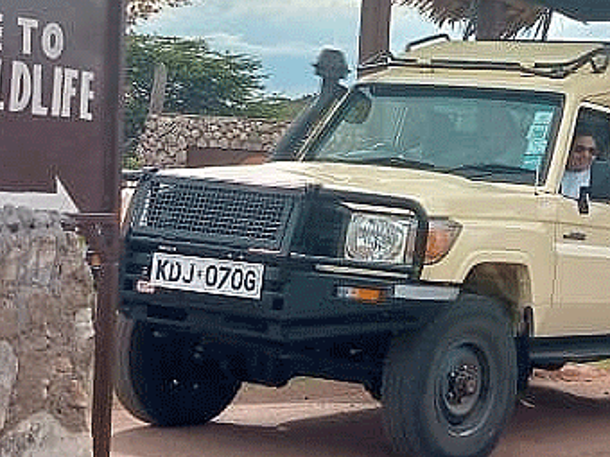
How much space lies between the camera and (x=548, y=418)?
9.84 m

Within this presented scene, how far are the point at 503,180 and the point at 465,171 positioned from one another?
0.66ft

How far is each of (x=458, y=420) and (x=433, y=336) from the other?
0.50m

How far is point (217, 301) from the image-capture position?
23.5 feet

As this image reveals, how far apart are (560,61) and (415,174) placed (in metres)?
1.44

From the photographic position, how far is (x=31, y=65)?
4.28 m

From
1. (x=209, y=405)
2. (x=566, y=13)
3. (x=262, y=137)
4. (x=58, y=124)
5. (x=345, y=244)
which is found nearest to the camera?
(x=58, y=124)

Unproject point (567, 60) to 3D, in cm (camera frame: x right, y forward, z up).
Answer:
(149, 893, 96)

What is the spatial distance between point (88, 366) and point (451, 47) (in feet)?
17.6

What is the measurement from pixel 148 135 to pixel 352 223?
590 inches

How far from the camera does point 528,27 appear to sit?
1147cm

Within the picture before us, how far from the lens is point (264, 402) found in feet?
32.9

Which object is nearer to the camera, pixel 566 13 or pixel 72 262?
pixel 72 262

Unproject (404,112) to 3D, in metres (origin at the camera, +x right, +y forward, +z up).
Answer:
(0.55, 8.71, 0.65)

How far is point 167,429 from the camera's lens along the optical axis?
8291 millimetres

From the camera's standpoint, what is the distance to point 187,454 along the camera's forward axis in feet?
24.9

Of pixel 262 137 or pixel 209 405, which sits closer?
pixel 209 405

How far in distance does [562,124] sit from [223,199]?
6.67ft

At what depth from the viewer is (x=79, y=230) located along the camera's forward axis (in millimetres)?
4508

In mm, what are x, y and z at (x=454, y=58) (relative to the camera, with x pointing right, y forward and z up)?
(876, 9170, 997)

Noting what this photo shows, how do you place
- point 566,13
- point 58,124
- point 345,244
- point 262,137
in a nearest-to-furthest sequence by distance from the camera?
1. point 58,124
2. point 345,244
3. point 566,13
4. point 262,137

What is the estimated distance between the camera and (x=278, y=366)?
7.75 metres
